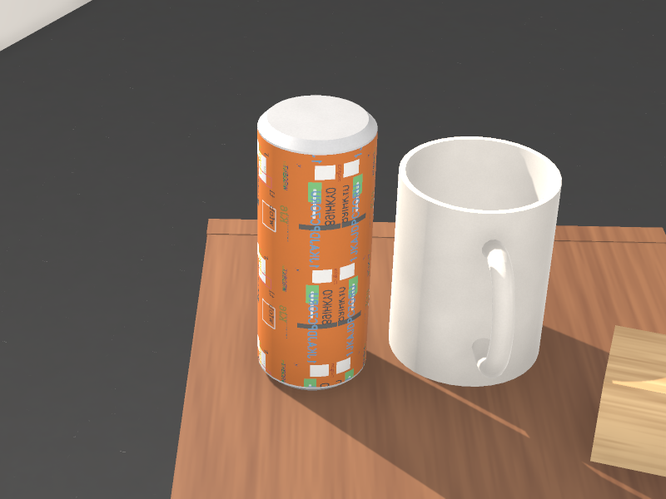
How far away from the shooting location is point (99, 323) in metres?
2.936

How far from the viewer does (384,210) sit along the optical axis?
340.1cm

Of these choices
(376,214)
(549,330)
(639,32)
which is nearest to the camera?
(549,330)

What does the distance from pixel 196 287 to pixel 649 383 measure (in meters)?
2.544

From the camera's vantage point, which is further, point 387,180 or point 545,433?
point 387,180

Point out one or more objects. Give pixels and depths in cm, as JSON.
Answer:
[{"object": "can", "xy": [315, 239], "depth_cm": 58.2}]

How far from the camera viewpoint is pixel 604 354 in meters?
0.663

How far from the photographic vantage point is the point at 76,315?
296.1 cm

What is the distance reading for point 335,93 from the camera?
4.000m

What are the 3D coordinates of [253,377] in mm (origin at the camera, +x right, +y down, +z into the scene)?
(-38, 62, 638)

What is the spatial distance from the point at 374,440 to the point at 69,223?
9.154 ft

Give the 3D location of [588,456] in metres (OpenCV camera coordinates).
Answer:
(0.115, 0.093, 0.596)

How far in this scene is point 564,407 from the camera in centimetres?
62.6

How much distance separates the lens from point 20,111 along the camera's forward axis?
3836mm

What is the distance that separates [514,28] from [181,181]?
152.2 centimetres

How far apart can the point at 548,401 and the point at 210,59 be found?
3658 mm

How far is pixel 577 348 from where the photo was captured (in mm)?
667

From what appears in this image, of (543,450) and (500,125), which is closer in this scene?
(543,450)
